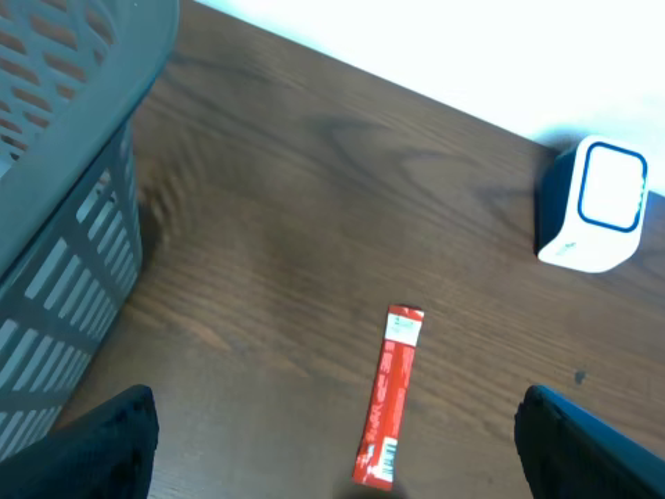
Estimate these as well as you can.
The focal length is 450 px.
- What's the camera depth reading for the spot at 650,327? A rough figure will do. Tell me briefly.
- From the viewpoint of this photo, the spot at 650,327 is 50 centimetres away.
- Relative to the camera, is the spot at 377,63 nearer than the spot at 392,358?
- No
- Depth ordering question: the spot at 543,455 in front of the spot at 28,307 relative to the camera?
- Yes
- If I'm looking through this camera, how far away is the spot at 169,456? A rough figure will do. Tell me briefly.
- Seen from the camera, the spot at 169,456 lies at a depth of 35 centimetres.
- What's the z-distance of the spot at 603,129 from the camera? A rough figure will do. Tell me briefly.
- From the lens, the spot at 603,129 is about 51 centimetres away.
